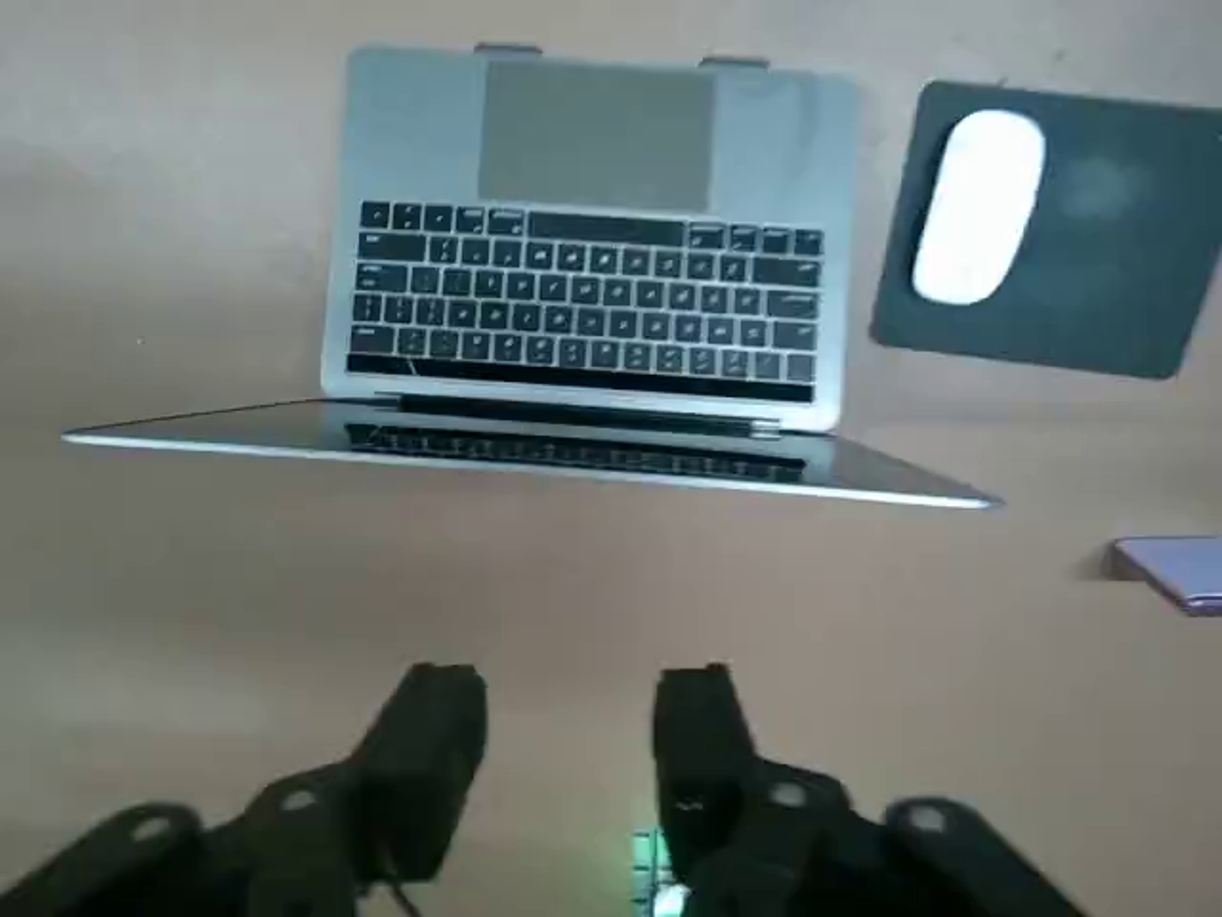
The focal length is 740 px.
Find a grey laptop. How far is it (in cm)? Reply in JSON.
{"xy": [592, 268], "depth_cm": 44.4}
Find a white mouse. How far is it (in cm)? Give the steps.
Location: (976, 178)
Edges: (955, 305), (1006, 111)
Size in pixels = √((1006 - 955)² + (305 - 111)²) = 201 px
Actual size ≈ 11.9 cm
Distance = focal length × actual size / size in pixels = 740 × 11.9 / 201 = 43.8 cm
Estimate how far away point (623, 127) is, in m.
0.445
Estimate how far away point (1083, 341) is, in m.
0.497
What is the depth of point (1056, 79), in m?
0.450
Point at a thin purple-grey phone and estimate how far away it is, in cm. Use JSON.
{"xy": [1177, 570], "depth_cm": 49.6}
